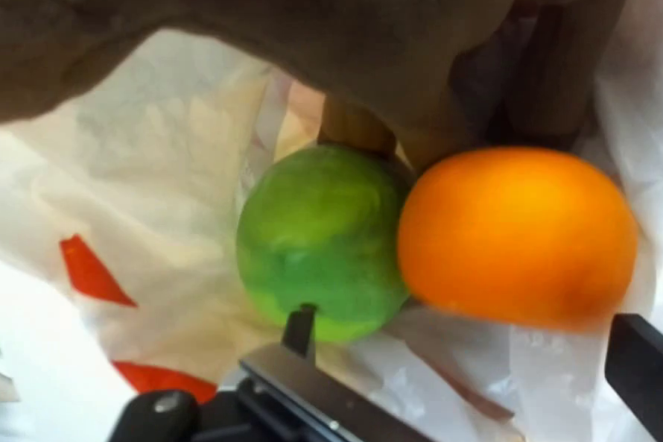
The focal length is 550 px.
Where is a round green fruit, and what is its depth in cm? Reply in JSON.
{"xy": [316, 250], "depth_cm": 19.1}
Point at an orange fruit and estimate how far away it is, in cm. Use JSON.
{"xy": [518, 232], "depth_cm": 16.2}
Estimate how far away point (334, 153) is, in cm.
19.7
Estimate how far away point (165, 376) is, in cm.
21.0
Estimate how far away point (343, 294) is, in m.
0.198
